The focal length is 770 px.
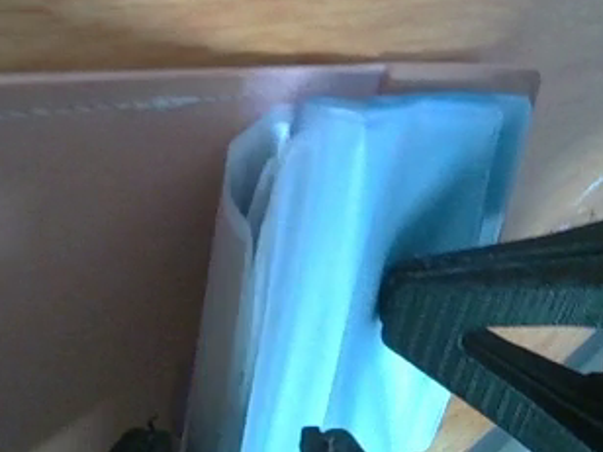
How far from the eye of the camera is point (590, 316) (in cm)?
14.4

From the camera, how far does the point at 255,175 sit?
0.384 ft

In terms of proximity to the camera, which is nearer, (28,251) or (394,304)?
(28,251)

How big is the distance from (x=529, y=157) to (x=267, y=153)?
12.6 centimetres

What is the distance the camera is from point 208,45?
10.8 centimetres

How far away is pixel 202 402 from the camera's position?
0.12 m

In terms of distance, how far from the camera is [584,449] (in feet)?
0.50

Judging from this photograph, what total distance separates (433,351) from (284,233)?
0.05 meters

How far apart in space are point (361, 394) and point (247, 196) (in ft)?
0.21

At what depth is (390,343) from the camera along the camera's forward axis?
0.16 meters

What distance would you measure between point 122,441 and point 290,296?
0.05m

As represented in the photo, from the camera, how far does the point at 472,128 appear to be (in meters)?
0.16

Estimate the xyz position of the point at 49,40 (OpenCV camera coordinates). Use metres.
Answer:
(-0.029, -0.022, 0.087)

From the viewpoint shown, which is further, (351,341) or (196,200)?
(351,341)

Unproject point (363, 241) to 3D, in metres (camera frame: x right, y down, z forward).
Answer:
(0.011, 0.003, 0.142)

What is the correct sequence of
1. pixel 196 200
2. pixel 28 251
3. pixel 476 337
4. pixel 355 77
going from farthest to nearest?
pixel 476 337 → pixel 355 77 → pixel 196 200 → pixel 28 251

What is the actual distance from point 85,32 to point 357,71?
0.06 metres

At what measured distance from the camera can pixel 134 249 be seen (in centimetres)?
10.8

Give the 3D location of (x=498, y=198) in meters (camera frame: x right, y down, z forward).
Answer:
(0.044, -0.006, 0.178)

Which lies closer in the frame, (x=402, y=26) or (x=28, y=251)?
(x=28, y=251)

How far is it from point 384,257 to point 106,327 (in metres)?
0.06

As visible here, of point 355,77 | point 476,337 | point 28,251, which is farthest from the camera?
point 476,337

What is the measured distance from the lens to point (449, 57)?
16.5 centimetres
